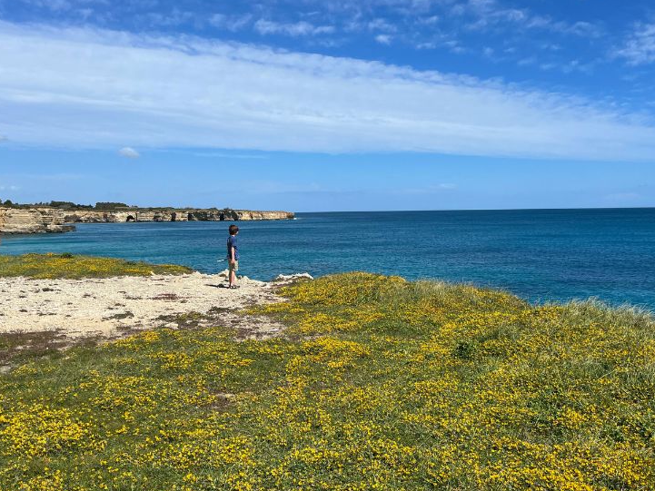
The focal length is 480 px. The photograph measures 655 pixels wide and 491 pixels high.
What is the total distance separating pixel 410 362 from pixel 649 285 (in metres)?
41.9

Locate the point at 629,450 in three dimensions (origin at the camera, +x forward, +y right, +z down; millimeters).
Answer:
(10285, 6472, 4396)

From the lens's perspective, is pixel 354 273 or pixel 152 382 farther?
pixel 354 273

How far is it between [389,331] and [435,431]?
9581 mm

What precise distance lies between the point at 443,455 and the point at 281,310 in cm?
1620

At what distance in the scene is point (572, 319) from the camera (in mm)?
19863

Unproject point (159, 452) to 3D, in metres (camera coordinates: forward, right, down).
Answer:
(11.13, -3.72, 4.59)

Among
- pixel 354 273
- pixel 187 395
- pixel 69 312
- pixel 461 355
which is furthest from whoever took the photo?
pixel 354 273

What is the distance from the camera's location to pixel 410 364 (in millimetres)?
16378

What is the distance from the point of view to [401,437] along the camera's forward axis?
11327 mm

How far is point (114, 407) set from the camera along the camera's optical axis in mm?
13531

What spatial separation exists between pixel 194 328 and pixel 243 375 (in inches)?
300

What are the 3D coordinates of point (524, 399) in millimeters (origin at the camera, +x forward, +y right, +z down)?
(12825, 5268, 4111)

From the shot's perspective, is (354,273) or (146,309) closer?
(146,309)

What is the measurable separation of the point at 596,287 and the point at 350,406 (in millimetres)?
42079

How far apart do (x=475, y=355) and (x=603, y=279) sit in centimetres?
4167

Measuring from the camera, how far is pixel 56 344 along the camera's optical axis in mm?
20475

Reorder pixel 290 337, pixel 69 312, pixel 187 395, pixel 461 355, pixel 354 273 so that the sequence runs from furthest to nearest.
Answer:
1. pixel 354 273
2. pixel 69 312
3. pixel 290 337
4. pixel 461 355
5. pixel 187 395

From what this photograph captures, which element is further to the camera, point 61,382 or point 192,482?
point 61,382

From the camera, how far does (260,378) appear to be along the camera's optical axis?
51.8 feet

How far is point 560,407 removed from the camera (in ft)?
40.8

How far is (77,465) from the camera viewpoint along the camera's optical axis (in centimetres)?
1072

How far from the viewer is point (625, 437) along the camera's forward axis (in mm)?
10929
